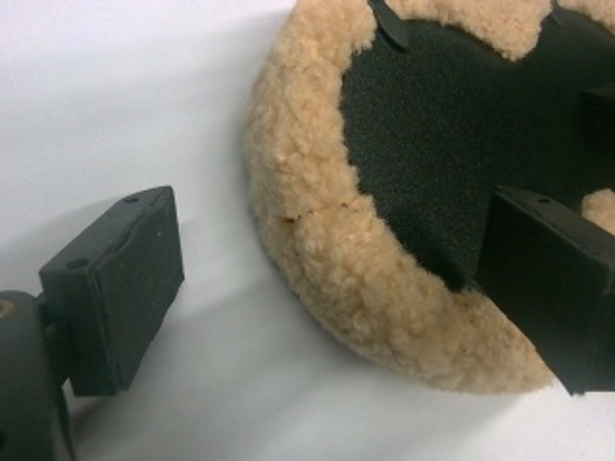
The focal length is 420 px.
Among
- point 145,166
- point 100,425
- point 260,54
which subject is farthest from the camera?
point 260,54

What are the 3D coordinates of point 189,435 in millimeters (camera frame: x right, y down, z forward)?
(-27, 47, 95)

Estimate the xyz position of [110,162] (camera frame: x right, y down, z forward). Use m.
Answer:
(-0.050, -0.017, 0.105)

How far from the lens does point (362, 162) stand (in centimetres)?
10.6

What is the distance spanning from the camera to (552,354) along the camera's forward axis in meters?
0.08

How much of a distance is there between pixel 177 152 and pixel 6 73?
0.143 ft

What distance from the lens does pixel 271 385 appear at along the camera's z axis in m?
0.11

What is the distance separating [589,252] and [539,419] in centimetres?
9.5

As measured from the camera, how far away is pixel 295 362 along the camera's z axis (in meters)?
0.11

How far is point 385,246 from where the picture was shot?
10.0cm

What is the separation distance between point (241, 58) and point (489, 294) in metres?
0.10

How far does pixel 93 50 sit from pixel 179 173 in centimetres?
4.1

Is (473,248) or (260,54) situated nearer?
(473,248)

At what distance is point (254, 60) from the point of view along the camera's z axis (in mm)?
133

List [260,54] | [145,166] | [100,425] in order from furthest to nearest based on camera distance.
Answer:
[260,54] → [145,166] → [100,425]

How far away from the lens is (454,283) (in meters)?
0.10

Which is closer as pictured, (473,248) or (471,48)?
(473,248)

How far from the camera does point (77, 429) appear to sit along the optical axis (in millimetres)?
85

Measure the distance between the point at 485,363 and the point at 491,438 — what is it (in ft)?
0.13

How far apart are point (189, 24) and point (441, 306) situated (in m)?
0.11

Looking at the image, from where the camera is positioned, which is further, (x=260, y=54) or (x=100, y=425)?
(x=260, y=54)

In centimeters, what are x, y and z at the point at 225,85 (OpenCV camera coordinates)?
(-2.5, -4.4, 12.6)

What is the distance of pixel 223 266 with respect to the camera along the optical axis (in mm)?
110
